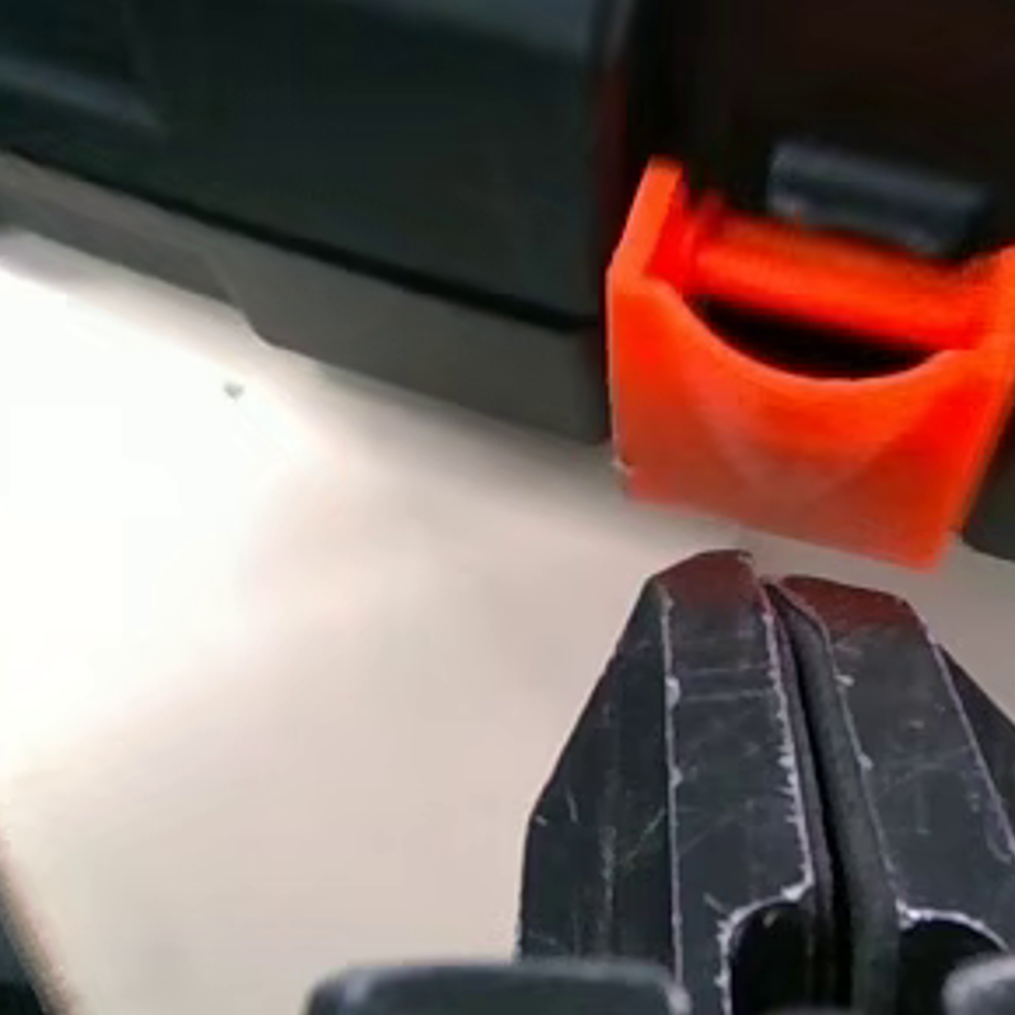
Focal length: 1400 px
Measure the width of the latch @ [824, 383] from the image. No need to be exact.
Answer: 1 in.
